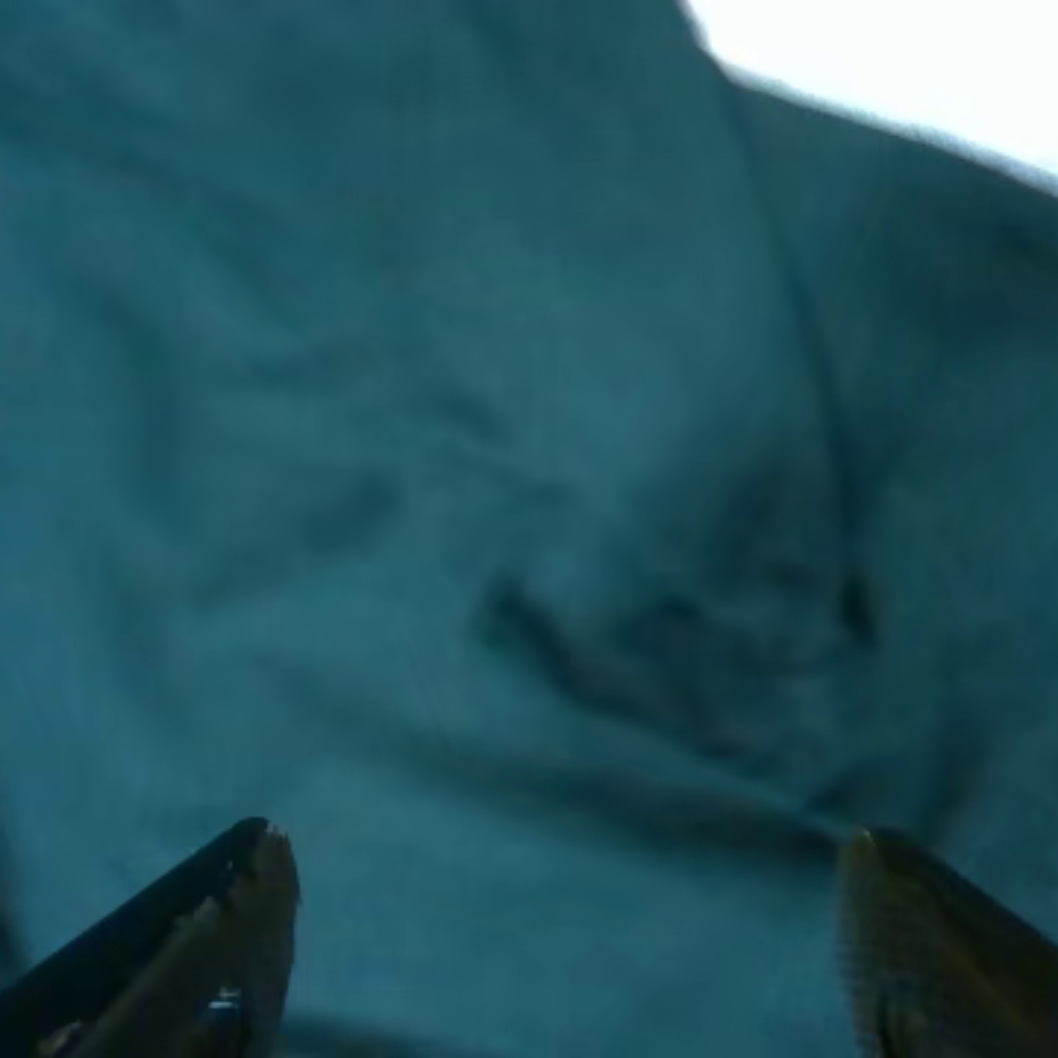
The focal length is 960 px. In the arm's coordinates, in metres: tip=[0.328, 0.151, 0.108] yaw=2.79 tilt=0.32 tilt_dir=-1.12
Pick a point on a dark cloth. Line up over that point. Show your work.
Dark cloth: pixel (506, 465)
Where the gripper would land: (690, 574)
Gap right in the picture ≈ -0.042 m
Gap up in the picture ≈ 0.022 m
Picture right, in the arm's axes = (cos(yaw), sin(yaw)) = (cos(2.79), sin(2.79)) = (-0.939, 0.344)
Picture up, in the arm's axes = (-sin(yaw), cos(yaw)) = (-0.344, -0.939)
Move = gap right · picture right + gap up · picture up = -0.042 · (-0.939, 0.344) + 0.022 · (-0.344, -0.939) = (0.032, -0.035) m
Goal = tip + move = (0.328, 0.151) + (0.032, -0.035) = (0.360, 0.116) m
Distance to move = √(0.032² + (-0.035)²) = 0.047 m
Already lined up (within 0.02 m)? 0.047 ≥ 0.02, so no
